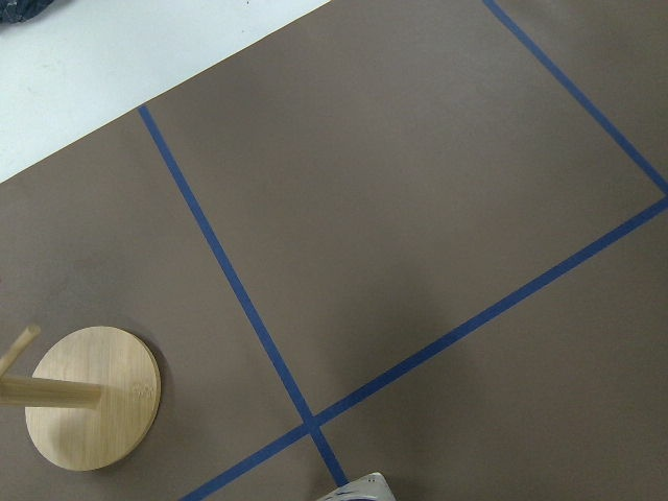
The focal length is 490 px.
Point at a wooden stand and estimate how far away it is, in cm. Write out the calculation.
Position in the image: (91, 397)
Edges: (80, 331), (80, 470)
Apparent span = 470 - 331 = 139 px
True span ≈ 12.4 cm
Depth = focal length * true span / apparent span = 490 * 12.4 / 139 = 43.7 cm
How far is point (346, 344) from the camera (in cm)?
44.6
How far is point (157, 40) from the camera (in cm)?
71.4
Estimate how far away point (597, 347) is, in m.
0.421
